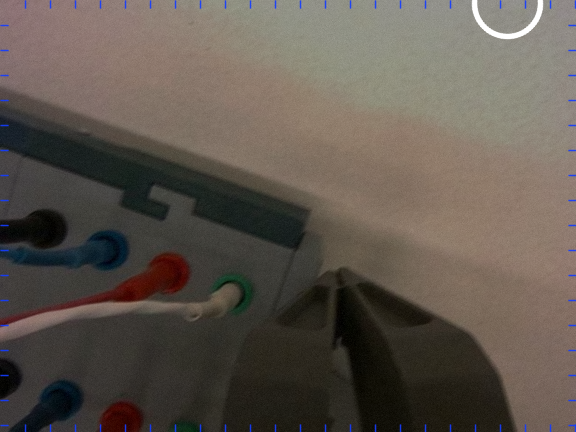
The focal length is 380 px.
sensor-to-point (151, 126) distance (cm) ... 22.1
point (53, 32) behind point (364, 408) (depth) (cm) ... 11.8
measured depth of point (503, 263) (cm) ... 20.7
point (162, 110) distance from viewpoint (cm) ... 22.0
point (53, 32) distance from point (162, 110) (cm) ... 7.4
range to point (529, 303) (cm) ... 20.6
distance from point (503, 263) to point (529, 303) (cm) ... 2.8
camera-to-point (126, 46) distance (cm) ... 22.0
